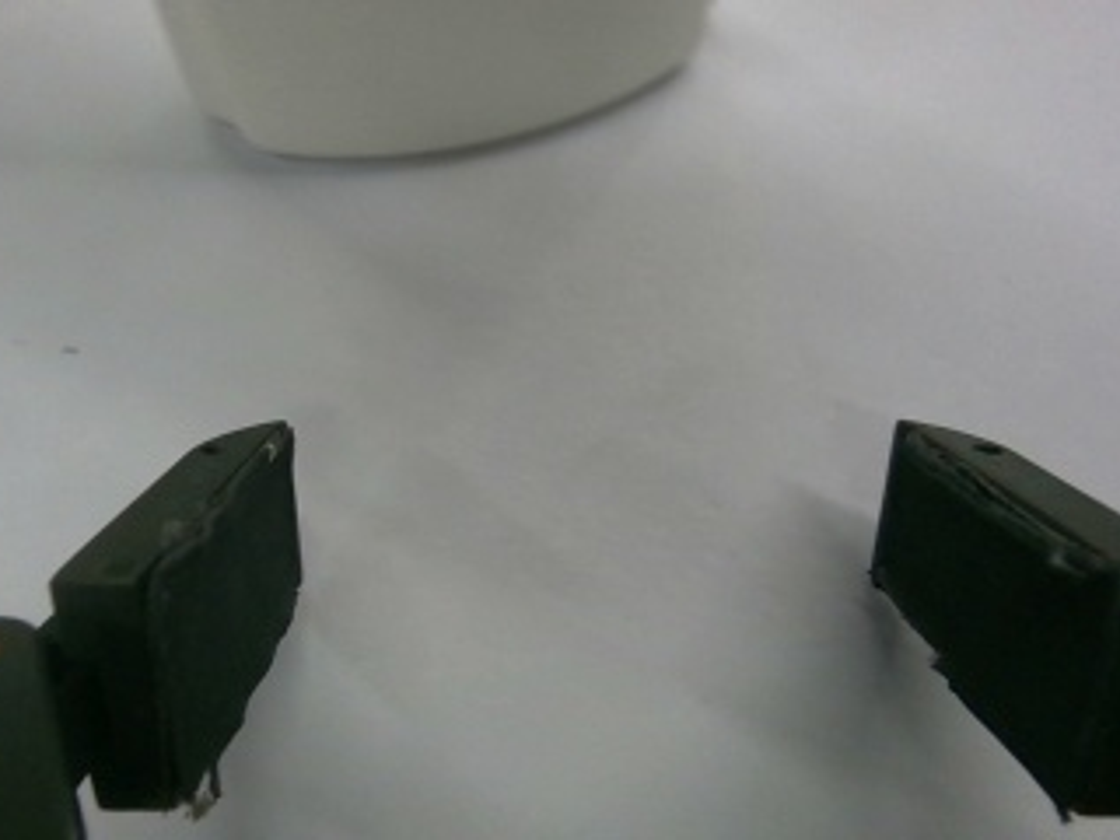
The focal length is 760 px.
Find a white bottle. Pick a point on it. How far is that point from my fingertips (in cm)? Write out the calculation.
Where the fingertips would meet: at (579, 477), depth ≈ 11.2 cm
White bottle: at (390, 85), depth ≈ 13.4 cm
Ahead = object depth − fingertip depth = 13.4 − 11.2 = 2.2 cm
Right of the fingertips ≈ -3.2 cm
Down from the fingertips ≈ -6.7 cm
Total distance = √(ahead² + right² + down²) = √(2.2² + (-3.2)² + (-6.7)²) = 7.7 cm
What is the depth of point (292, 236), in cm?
13.5
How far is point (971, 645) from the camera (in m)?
0.076
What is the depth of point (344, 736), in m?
0.100
